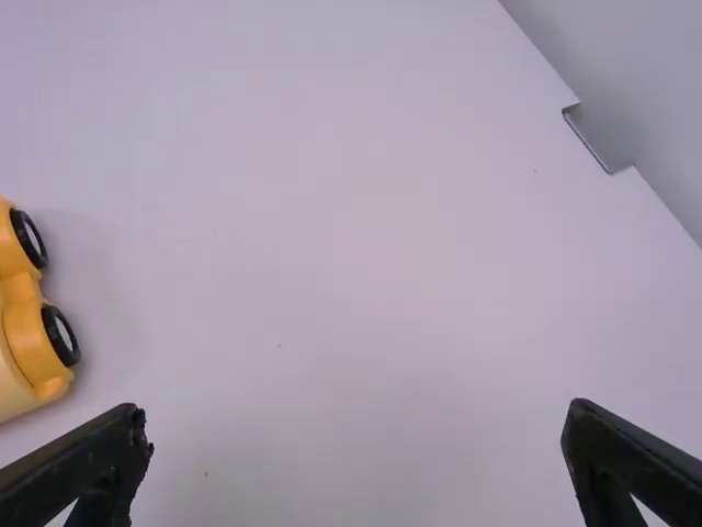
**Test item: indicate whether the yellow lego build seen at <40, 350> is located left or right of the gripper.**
Left.

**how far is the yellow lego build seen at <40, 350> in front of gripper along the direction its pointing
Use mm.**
58 millimeters.

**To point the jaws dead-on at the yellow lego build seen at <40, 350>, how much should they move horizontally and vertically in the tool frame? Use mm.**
117 millimeters to the left and 23 millimeters down.

